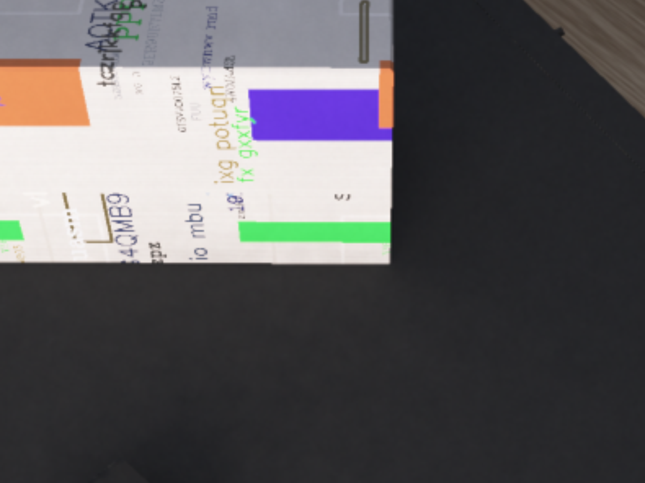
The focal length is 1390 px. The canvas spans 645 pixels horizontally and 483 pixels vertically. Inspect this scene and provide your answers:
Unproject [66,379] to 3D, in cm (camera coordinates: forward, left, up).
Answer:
(37.8, 6.9, -3.7)

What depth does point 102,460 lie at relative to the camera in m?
0.361

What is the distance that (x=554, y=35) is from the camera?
0.463m

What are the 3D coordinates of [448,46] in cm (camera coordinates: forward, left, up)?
(46.1, -4.2, 6.5)

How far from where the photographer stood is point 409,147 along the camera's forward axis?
431 mm

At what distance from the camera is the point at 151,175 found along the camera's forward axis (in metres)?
0.374

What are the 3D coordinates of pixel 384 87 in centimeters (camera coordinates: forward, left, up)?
(34.7, -1.6, 3.9)

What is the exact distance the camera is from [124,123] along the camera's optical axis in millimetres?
359

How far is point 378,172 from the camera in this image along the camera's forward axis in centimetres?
37.1

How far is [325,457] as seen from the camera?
1.182 feet

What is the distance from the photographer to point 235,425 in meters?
0.367

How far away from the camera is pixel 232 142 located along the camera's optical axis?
1.194 ft

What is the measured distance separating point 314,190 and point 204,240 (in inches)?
1.51
